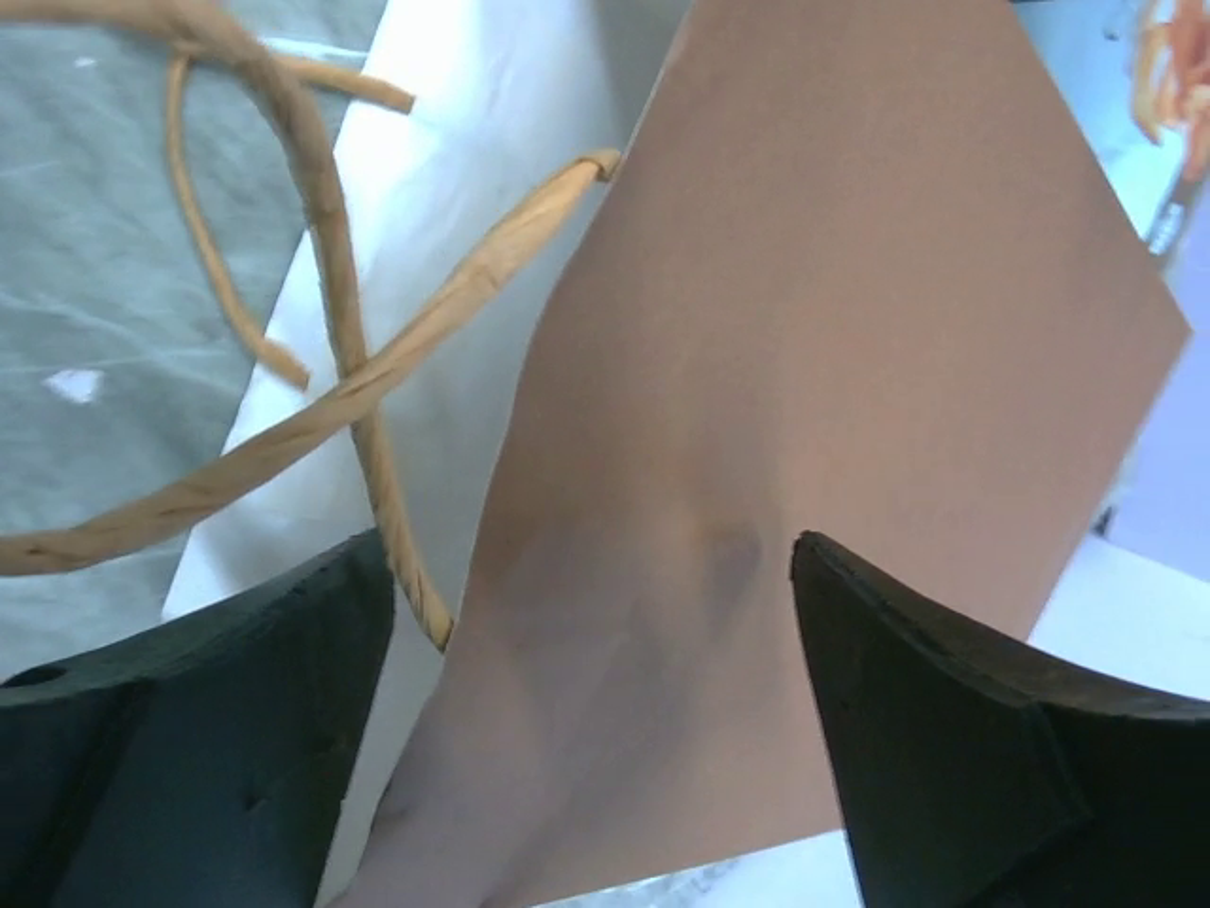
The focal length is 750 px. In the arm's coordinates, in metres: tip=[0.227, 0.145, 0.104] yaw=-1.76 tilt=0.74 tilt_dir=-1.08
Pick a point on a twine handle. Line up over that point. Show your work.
Twine handle: pixel (195, 27)
Where the gripper would land: (592, 542)
Offset right in the picture ≈ -0.040 m
Offset up in the picture ≈ 0.095 m
Picture right, in the arm's axes = (cos(yaw), sin(yaw)) = (cos(-1.76), sin(-1.76)) = (-0.188, -0.982)
Picture up, in the arm's axes = (-sin(yaw), cos(yaw)) = (0.982, -0.188)
Move = offset right × picture right + offset up × picture up = -0.040 × (-0.188, -0.982) + 0.095 × (0.982, -0.188) = (0.101, 0.021) m
New position = tip + move = (0.227, 0.145) + (0.101, 0.021) = (0.328, 0.166) m
Length of the move = √(0.101² + 0.021²) = 0.103 m
Lined up to begin with (within 0.02 m)? 0.103 ≥ 0.02, so no
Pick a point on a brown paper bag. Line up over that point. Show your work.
Brown paper bag: pixel (859, 279)
Where the gripper would land: (592, 542)
Offset right in the picture ≈ 0.054 m
Offset up in the picture ≈ 0.048 m
Picture right, in the arm's axes = (cos(yaw), sin(yaw)) = (cos(-1.76), sin(-1.76)) = (-0.188, -0.982)
Picture up, in the arm's axes = (-sin(yaw), cos(yaw)) = (0.982, -0.188)
Move = offset right × picture right + offset up × picture up = 0.054 × (-0.188, -0.982) + 0.048 × (0.982, -0.188) = (0.037, -0.062) m
New position = tip + move = (0.227, 0.145) + (0.037, -0.062) = (0.264, 0.083) m
Length of the move = √(0.037² + (-0.062)²) = 0.072 m
Lined up to begin with (within 0.02 m)? 0.072 ≥ 0.02, so no
